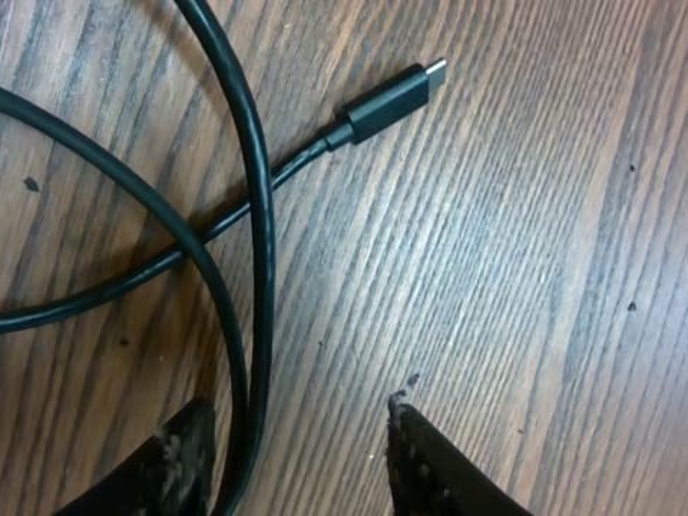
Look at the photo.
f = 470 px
| far object the spot at [218, 466] vs the spot at [145, 145] | The spot at [218, 466]. |
| far object the spot at [45, 277] vs the spot at [317, 403] | The spot at [317, 403]. |
| far object the spot at [230, 178] vs the spot at [430, 254] | The spot at [430, 254]. |
| the spot at [495, 307] depth estimate | 153 mm. |
| true distance the spot at [218, 466] to the spot at [317, 403] | 33 mm. |
| 3D distance between the spot at [230, 178] and the spot at [45, 277] | 48 mm. |
